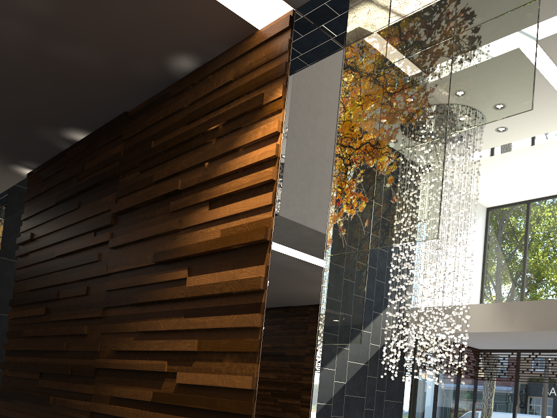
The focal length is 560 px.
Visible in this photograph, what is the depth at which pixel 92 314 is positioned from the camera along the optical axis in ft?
10.0

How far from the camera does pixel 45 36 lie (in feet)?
9.13

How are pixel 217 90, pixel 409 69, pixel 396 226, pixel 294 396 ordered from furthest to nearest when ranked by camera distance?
pixel 409 69, pixel 396 226, pixel 217 90, pixel 294 396

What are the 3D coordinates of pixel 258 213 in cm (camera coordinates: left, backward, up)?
(8, -226, -2)

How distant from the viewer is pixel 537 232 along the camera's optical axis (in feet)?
39.3

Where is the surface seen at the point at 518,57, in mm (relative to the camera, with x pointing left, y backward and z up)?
(-1182, -3123, 718)

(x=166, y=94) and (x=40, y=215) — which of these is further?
(x=40, y=215)

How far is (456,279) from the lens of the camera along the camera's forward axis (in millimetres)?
8836

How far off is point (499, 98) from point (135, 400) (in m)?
2.36

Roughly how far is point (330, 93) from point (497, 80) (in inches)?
43.1

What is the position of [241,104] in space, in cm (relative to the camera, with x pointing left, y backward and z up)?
(15, -251, 42)

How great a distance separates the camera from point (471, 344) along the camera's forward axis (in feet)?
36.8

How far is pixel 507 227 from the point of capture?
40.9ft

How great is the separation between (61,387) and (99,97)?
1.63m

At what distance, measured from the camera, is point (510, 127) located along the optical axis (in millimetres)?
9691

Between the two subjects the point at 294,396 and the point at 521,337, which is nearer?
the point at 294,396

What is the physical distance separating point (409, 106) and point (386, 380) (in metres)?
7.12

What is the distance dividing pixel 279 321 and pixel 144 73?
1517mm

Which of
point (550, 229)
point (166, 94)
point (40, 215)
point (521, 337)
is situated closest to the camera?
point (166, 94)

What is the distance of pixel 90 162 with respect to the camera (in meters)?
3.60

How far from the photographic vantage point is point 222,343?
217 centimetres

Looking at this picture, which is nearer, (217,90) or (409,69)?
(217,90)

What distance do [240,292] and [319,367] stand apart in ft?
21.9
